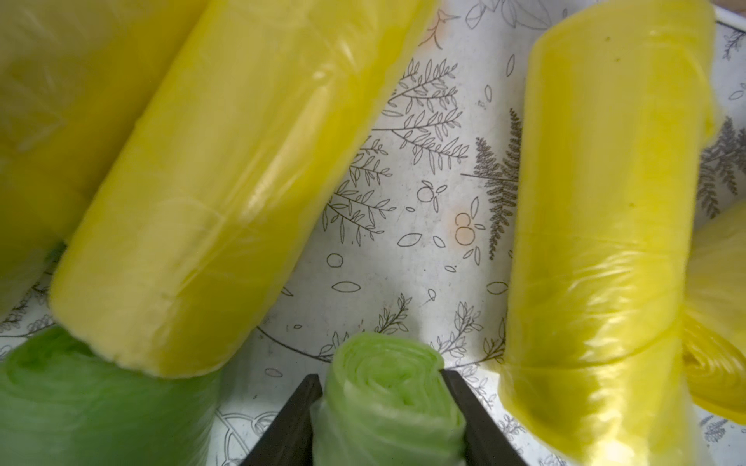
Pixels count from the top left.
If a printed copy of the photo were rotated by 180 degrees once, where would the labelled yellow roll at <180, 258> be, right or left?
Right
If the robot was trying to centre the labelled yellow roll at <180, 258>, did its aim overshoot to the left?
No
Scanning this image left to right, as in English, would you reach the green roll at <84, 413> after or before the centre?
Before
